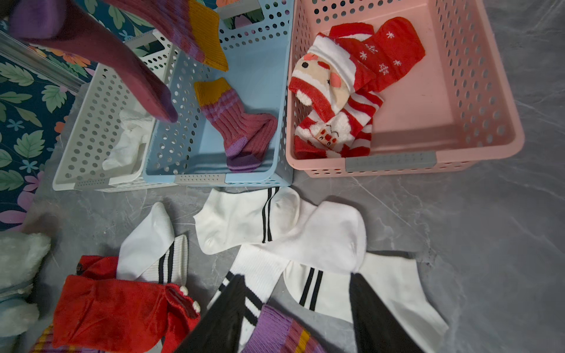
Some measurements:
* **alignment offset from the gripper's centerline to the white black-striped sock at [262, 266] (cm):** 4.2 to the left, 14.7 down
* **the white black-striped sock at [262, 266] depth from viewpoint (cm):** 27.7
